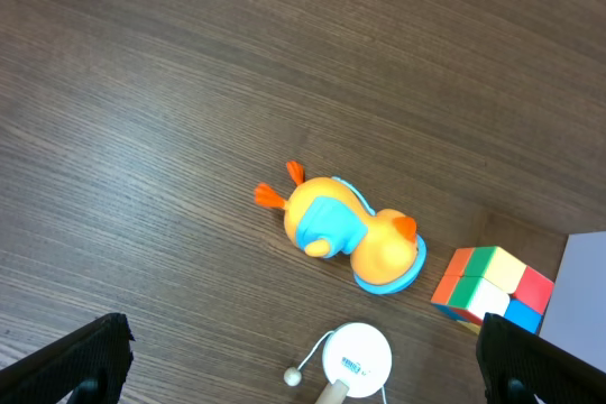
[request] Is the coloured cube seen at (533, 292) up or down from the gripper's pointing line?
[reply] Down.
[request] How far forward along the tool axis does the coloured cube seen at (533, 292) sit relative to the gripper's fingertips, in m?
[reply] 0.120 m.
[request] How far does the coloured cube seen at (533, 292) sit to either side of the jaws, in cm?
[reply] Right 15.3 cm.
